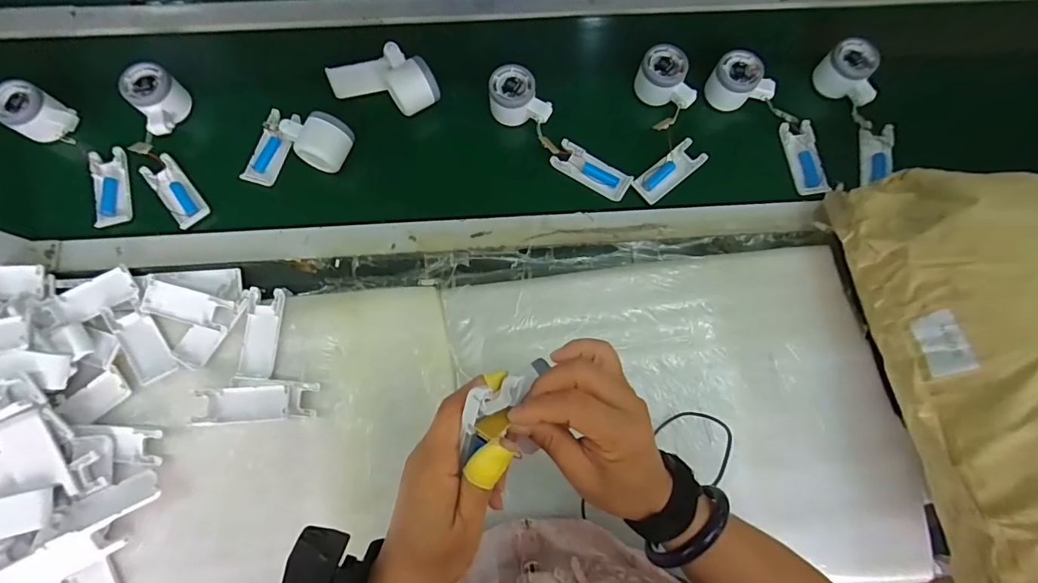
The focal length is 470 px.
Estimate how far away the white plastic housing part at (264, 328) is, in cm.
54.4
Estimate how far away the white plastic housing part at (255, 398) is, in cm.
52.1
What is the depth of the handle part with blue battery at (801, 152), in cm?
62.2
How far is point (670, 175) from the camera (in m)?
0.608
